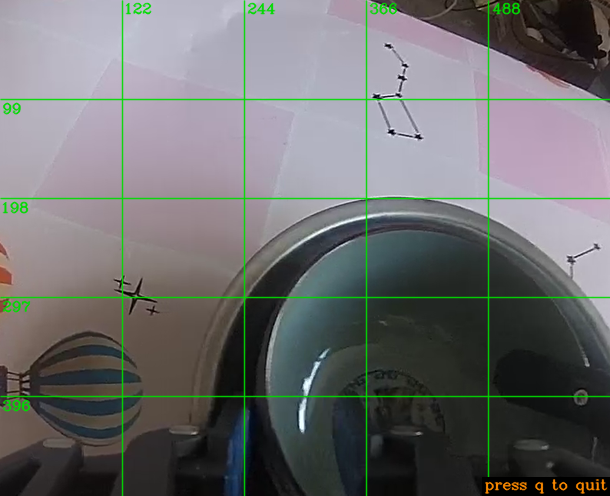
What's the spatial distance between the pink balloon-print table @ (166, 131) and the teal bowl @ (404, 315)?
14.1cm
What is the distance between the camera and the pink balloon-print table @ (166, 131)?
25.9cm
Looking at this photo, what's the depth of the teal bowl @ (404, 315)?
19.5cm
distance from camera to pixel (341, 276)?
17.8cm
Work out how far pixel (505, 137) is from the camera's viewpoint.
32.7cm
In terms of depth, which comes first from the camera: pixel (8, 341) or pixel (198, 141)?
Pixel (8, 341)
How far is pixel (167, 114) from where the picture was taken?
26.4cm
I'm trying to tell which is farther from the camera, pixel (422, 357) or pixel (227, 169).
Pixel (227, 169)
